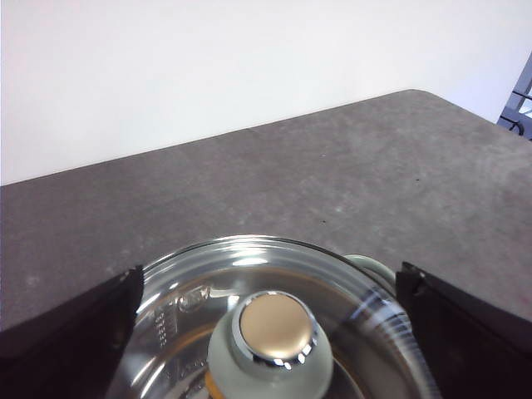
In its own camera frame, must the tool tip rise or drop to point straight at the knob? down
How far forward of the tool tip is the knob, along the tool axis? roughly 4.5 cm
Q: lateral offset of the knob from the end effector's fingertips. right by 0.3 cm
